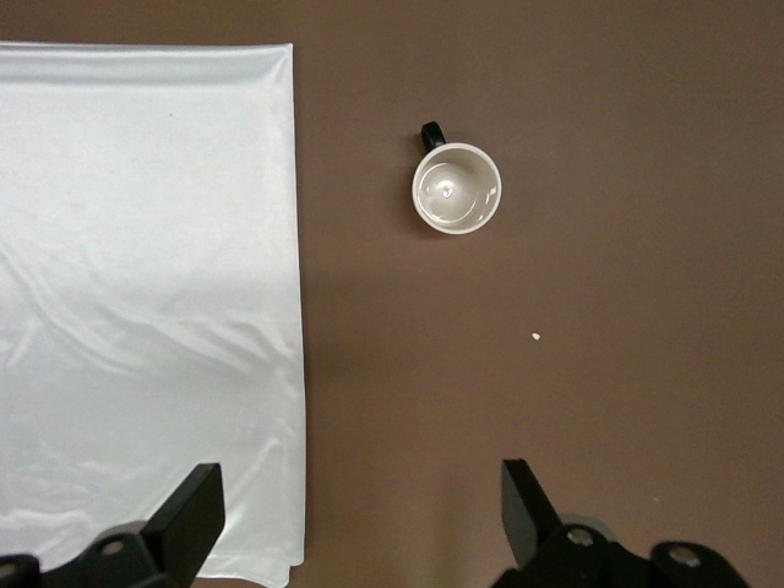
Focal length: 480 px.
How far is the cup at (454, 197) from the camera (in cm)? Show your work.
True size ~ 10.3 cm
Edge pixels: (449, 233), (464, 144)
Size in pixels = sqrt((464 - 449)**2 + (233 - 144)**2) = 90 px
Distance = focal length * true size / size in pixels = 480 * 10.3 / 90 = 54.9 cm
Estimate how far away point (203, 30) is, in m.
0.55
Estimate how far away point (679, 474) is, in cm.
64.2
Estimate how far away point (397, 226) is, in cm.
59.1
